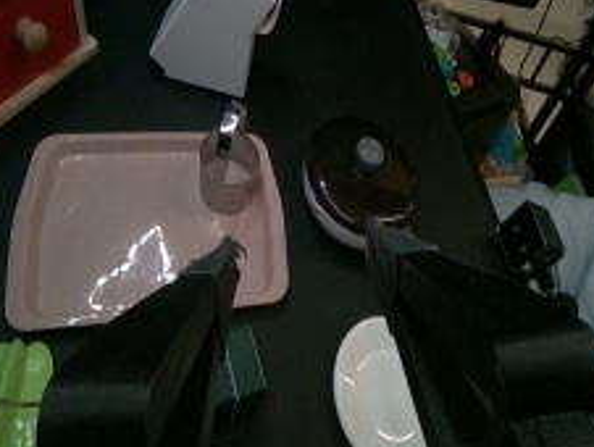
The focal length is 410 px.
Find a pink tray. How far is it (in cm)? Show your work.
Pixel: (103, 222)
Endpoints: (12, 236), (279, 211)
Size in the image = √((279 − 12)² + (236 − 211)²) = 268 px
Physical size ≈ 19.9 cm
Distance from the camera = focal length × physical size ÷ size in the image = 410 × 19.9 ÷ 268 = 30.4 cm
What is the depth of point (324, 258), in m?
0.355
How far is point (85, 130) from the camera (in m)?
0.365
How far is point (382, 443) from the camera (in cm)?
28.2
